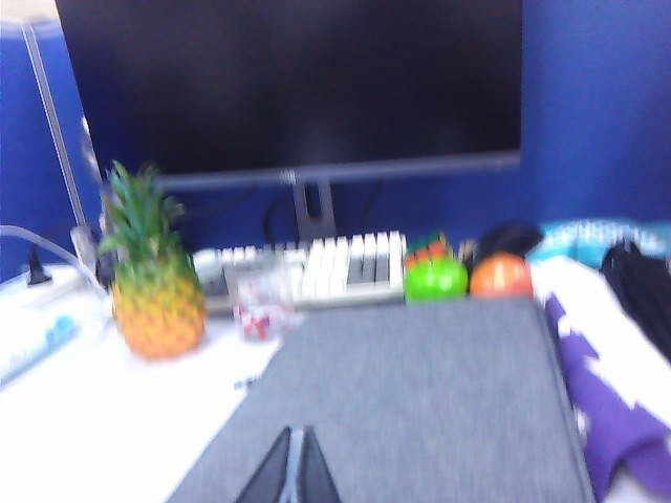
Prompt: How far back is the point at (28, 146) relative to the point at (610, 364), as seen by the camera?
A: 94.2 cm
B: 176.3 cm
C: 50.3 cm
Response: C

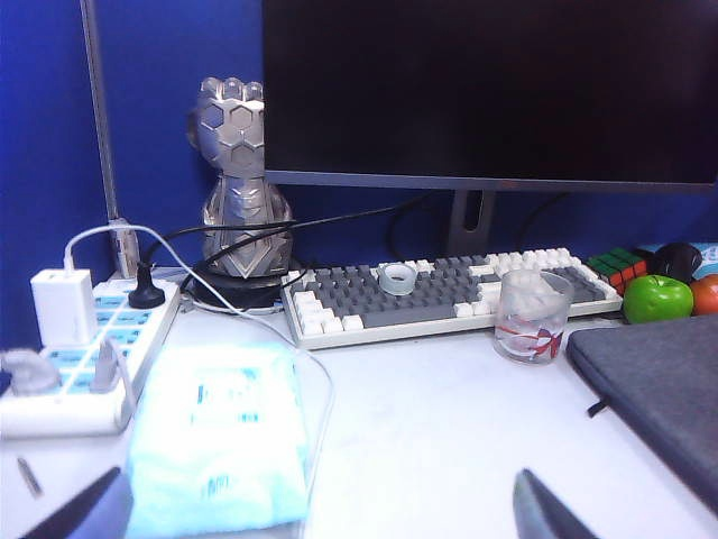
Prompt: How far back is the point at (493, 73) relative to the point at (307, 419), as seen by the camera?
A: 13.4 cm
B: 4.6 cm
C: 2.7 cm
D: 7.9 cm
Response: A

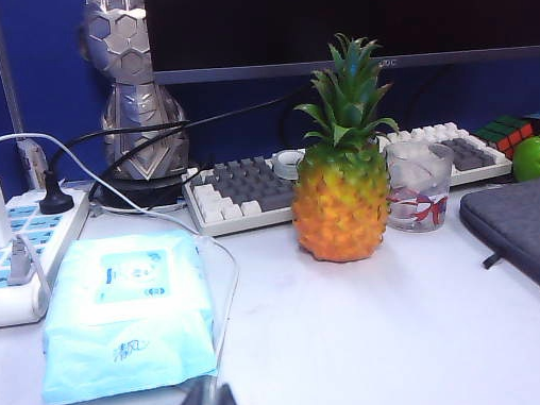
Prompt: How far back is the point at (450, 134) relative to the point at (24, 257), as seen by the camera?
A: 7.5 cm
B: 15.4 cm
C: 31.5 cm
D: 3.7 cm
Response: C

